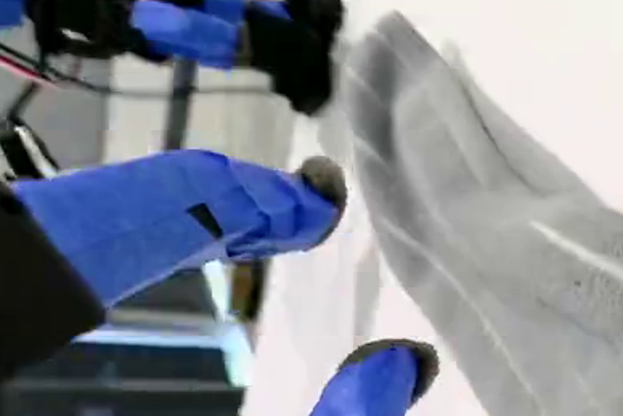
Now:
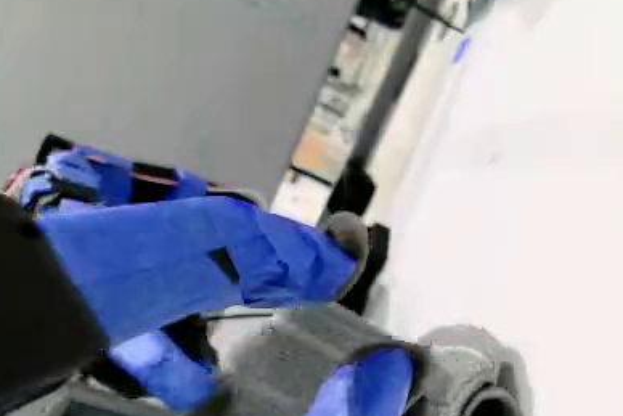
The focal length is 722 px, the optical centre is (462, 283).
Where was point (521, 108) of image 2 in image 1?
out of view
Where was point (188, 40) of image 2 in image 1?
out of view
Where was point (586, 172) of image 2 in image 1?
out of view
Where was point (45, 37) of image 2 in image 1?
out of view
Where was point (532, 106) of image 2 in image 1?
out of view
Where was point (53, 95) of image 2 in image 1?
out of view
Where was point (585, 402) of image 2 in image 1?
out of view
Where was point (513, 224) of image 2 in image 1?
out of view
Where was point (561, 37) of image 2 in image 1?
out of view
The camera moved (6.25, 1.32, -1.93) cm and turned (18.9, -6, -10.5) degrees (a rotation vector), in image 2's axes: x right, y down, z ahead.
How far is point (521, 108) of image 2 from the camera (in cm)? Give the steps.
In image 1: out of view, so can't triangulate
Depth ≈ 40.6 cm
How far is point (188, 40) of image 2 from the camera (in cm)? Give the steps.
In image 1: out of view, so can't triangulate
Depth ≈ 110.7 cm
